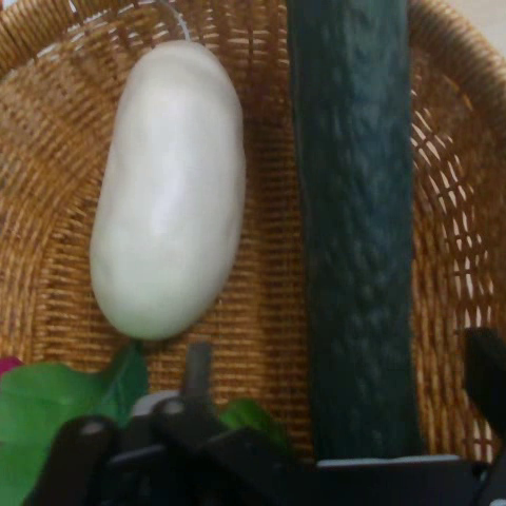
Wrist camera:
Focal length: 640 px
Q1. How far is the cucumber located at (x=349, y=44) away from the white oval vegetable located at (x=169, y=218)? (in centimeters)
A1. 9.5 cm

Q2. Planning a pinch grasp on the white oval vegetable located at (x=169, y=218): how wide is it? (in centimeters)
A2. 5.7 cm

Q3. Report the longest visible dimension of the white oval vegetable located at (x=169, y=218). (in centimeters)
A3. 12.3 cm

Q4. Between the cucumber and the white oval vegetable located at (x=169, y=218), what's closest to the camera?
A4. the cucumber

